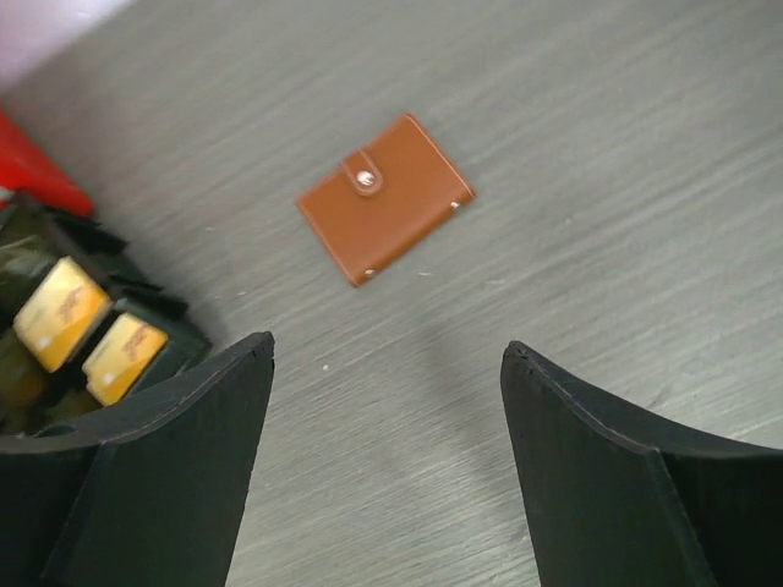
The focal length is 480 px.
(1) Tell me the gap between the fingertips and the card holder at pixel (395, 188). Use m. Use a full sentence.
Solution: From the fingertips, the distance to the card holder at pixel (395, 188) comes to 0.196 metres.
